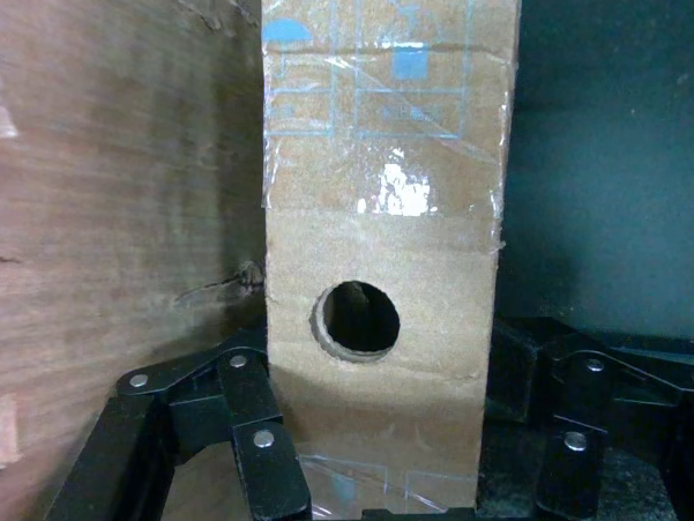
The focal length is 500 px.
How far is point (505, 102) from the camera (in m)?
0.100
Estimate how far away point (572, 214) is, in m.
0.175
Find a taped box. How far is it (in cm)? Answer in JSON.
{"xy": [390, 69], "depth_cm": 10.3}
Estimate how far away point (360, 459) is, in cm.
12.4
